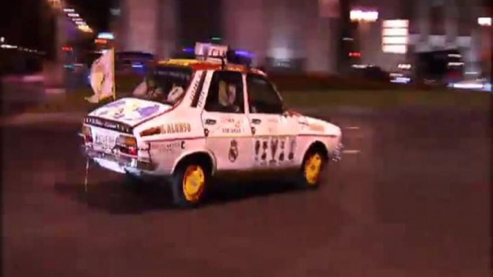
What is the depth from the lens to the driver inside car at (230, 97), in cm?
1157.0
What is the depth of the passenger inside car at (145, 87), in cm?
1150.8
